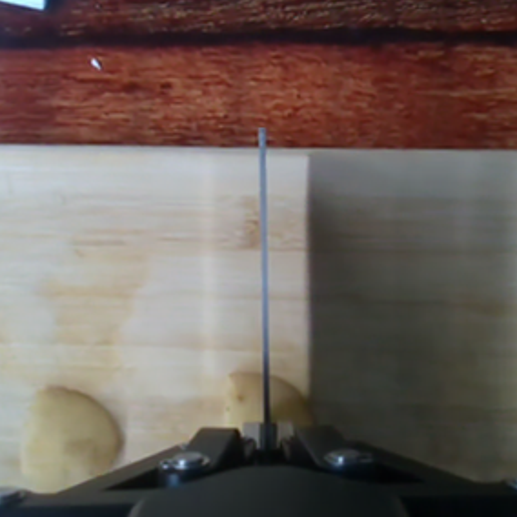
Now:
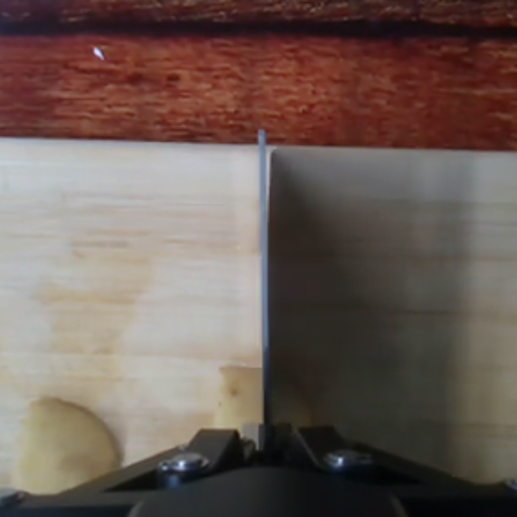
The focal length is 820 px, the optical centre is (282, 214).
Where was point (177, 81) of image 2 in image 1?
[169, 88]
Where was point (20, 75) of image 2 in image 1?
[24, 85]
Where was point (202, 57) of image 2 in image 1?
[193, 65]
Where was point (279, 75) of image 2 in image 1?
[265, 81]
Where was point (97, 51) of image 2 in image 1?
[94, 62]
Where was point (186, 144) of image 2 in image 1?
[178, 148]
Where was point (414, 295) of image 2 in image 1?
[394, 287]
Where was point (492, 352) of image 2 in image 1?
[469, 340]
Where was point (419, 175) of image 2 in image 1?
[397, 174]
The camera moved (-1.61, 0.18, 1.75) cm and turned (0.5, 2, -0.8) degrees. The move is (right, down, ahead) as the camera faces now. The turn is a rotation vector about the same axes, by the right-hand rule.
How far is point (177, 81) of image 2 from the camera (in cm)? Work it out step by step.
Match in image 1: (169, 88)
Lens distortion: small
Corrected for the turn = (169, 88) rotated by (-0.5, -2, 0.8) degrees = (142, 93)
Shift in x = 142 - 177 = -35 px
Pixels from centre = 142 - 282 = -140 px
Depth = (focal length * move right - pixels from centre * move ahead) / shift = (820 * (-1.61) - (-140) * 1.75) / (-35) = (-1320.2 - (-245)) / (-35) = -1075.2 / (-35) = 30.7 cm
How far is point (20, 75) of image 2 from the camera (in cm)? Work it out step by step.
Match in image 1: (24, 85)
Lens distortion: small
Corrected for the turn = (24, 85) rotated by (-0.5, -2, 0.8) degrees = (-6, 87)
Shift in x = -6 - 20 = -26 px
Pixels from centre = -6 - 282 = -288 px
Depth = (focal length * move right - pixels from centre * move ahead) / shift = (820 * (-1.61) - (-288) * 1.75) / (-26) = (-1320.2 - (-504)) / (-26) = -816.2 / (-26) = 31.4 cm
